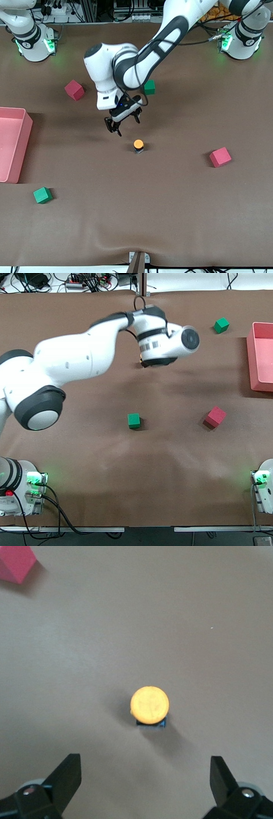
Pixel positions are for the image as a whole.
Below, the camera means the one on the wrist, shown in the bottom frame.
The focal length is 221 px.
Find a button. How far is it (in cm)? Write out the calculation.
Location: (149, 704)
Edge pixels: (129, 704), (168, 708)
Apparent size = sqrt((168 - 129)^2 + (708 - 704)^2) = 39 px
Real size ≈ 3.8 cm
Distance = focal length * real size / apparent size = 221 * 3.8 / 39 = 21.5 cm
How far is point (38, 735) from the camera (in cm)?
27.8
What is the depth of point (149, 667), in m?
0.313
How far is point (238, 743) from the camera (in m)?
0.280
